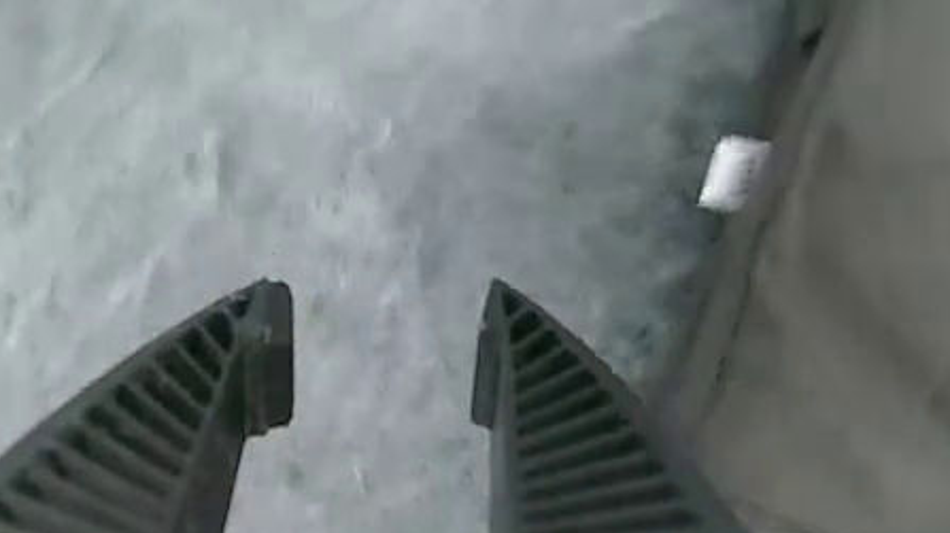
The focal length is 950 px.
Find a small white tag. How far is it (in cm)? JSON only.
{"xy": [734, 173], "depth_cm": 20.0}
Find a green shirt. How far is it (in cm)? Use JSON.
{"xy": [914, 283], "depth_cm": 19.5}
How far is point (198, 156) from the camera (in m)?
0.198
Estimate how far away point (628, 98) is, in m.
0.208
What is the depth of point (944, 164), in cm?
19.4
